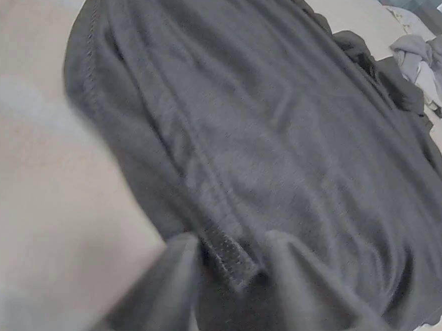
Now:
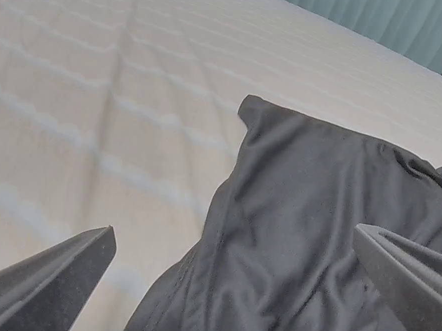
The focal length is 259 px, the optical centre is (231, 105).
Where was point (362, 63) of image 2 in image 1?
out of view
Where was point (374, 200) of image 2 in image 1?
[233, 13]
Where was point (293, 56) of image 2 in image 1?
out of view
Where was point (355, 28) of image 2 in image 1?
out of view
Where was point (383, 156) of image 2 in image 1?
out of view
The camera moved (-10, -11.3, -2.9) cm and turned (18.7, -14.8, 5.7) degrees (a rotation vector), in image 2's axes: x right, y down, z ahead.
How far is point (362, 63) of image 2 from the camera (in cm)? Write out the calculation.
Match in image 1: out of view, so can't triangulate
Estimated depth: about 72.7 cm
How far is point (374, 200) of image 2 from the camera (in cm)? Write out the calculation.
Match in image 1: (233, 13)
Lens distortion: too large to triangulate
Estimated depth: about 25.0 cm
